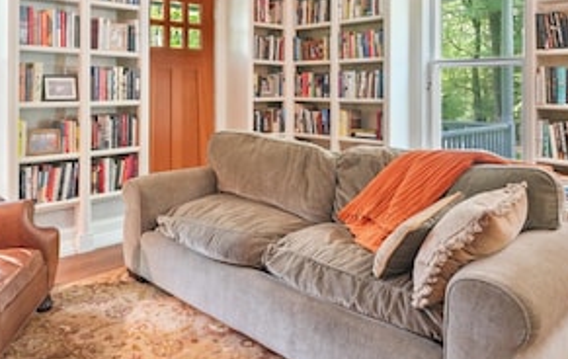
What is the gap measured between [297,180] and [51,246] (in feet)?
4.25

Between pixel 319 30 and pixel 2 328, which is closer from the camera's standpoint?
pixel 2 328

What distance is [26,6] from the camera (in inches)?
120

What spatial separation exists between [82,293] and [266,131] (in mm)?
2554

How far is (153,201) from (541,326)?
1.98 metres

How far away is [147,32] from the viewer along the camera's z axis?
3656 millimetres

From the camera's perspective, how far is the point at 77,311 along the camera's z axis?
254 cm

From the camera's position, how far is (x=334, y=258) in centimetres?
206

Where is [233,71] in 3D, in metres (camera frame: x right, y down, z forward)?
(-0.49, -1.02, 4.63)

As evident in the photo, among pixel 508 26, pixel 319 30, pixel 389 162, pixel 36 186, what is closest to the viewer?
pixel 389 162

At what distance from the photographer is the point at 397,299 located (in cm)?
181

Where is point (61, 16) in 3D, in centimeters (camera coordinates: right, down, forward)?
(-151, -110, 317)

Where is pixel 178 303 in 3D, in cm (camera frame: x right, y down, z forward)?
(-57, 65, 271)

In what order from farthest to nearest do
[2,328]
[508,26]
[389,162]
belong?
[508,26], [389,162], [2,328]

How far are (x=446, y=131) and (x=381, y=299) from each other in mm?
2895

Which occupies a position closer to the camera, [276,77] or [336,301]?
[336,301]

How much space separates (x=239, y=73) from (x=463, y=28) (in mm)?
1898

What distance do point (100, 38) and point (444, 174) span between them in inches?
98.5

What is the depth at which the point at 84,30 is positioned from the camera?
3273 mm

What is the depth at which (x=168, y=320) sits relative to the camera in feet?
8.24

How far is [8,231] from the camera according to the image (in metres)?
2.26

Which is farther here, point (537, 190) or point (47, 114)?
point (47, 114)

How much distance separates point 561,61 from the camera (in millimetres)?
3620
